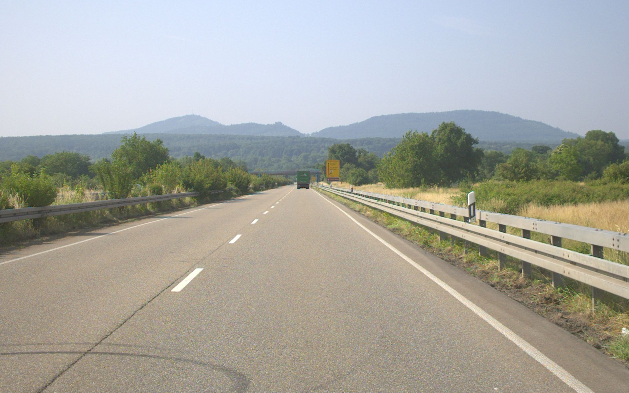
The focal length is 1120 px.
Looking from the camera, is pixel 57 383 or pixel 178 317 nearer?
pixel 57 383

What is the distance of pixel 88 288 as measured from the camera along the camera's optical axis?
15.6 meters

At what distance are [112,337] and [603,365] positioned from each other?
4.61 meters

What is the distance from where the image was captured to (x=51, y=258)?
21.6 metres

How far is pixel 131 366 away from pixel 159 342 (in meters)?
1.30

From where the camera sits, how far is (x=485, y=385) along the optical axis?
831 centimetres

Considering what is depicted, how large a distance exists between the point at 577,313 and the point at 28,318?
6.24 meters

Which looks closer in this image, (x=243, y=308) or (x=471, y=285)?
(x=243, y=308)

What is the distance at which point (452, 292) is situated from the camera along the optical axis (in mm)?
14989

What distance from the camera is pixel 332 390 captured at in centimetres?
817

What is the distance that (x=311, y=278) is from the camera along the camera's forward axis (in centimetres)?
1717

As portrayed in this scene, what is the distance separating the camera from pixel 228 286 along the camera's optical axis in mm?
15909

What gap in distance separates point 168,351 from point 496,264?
10823 millimetres

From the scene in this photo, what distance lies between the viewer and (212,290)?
1524 centimetres

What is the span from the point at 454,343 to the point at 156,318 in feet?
11.3

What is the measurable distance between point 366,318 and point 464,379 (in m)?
3.72

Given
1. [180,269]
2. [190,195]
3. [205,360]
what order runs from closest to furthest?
[205,360] < [180,269] < [190,195]

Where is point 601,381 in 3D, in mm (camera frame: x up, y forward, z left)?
(-1422, 8508, -2191)

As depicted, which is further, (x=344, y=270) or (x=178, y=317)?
(x=344, y=270)

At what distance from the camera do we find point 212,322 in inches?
473

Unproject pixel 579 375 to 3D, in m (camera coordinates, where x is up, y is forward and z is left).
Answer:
(-1.43, 8.81, -2.10)

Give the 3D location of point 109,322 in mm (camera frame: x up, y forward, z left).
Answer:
(-1364, 11851, 2138)

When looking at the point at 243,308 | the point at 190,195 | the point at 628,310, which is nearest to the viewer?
the point at 628,310
